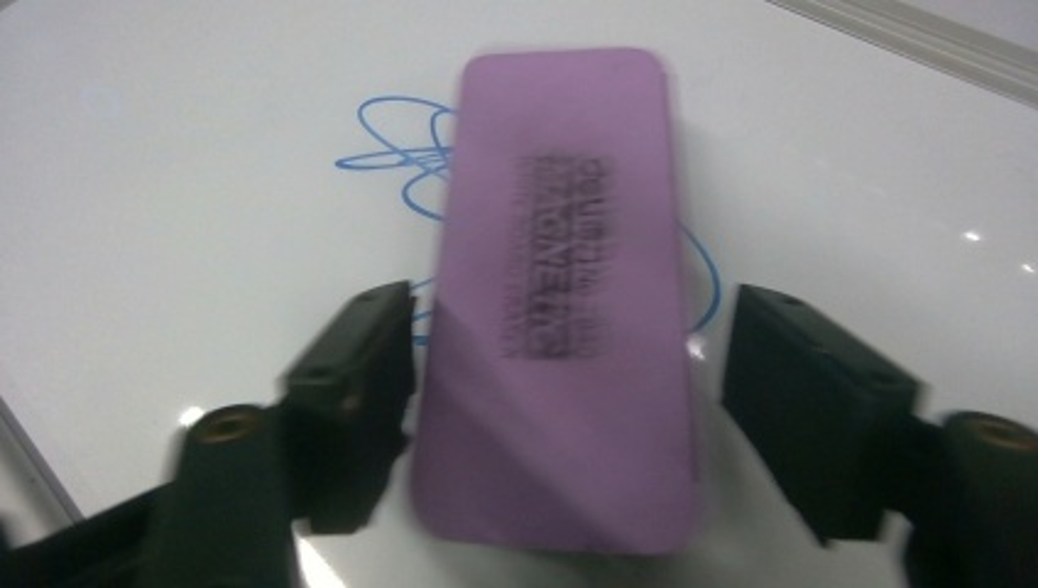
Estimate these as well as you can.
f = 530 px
the depth move for the purple eraser to reach the scribble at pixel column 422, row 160, relative to the camera, is farther
Toward the purple eraser, the scribble must move in the image in this vertical direction: down.
